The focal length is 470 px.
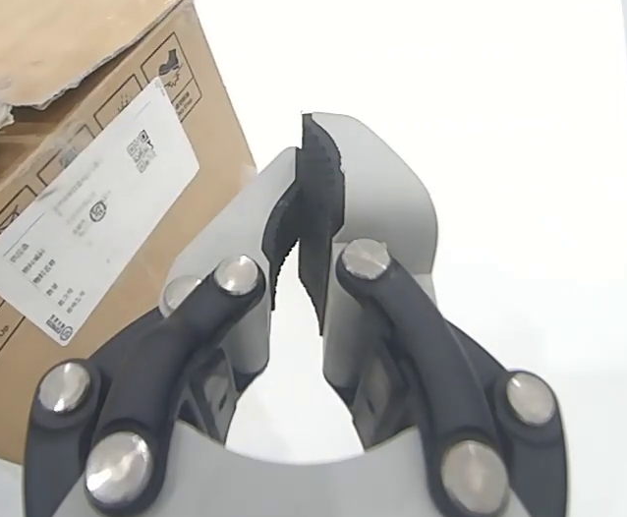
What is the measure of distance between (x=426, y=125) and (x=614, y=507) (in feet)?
0.885

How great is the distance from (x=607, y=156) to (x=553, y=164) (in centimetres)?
4.0

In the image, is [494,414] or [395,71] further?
[395,71]

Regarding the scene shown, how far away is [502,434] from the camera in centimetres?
7.5

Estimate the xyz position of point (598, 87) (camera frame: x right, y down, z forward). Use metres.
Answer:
(0.235, -0.137, 0.367)

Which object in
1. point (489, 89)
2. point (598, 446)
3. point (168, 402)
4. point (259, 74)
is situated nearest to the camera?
point (168, 402)

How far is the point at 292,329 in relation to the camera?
1.029ft

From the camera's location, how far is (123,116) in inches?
9.16

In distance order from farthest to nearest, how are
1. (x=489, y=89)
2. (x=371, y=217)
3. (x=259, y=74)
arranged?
(x=259, y=74), (x=489, y=89), (x=371, y=217)

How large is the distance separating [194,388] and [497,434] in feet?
0.155

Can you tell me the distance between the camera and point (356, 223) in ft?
0.324

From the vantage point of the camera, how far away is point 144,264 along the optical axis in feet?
0.940

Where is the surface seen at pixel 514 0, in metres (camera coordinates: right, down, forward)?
(0.208, -0.263, 0.445)

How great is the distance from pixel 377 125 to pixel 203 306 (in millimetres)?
336

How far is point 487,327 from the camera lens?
291mm

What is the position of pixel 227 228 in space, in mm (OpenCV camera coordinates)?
(-19, -6, 101)

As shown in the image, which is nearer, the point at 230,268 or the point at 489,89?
the point at 230,268

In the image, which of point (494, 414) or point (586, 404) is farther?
point (586, 404)

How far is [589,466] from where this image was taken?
0.249m

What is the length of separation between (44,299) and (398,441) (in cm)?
21.0

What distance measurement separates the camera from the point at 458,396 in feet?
0.239

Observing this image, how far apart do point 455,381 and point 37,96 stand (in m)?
0.206

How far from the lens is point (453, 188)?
344 millimetres
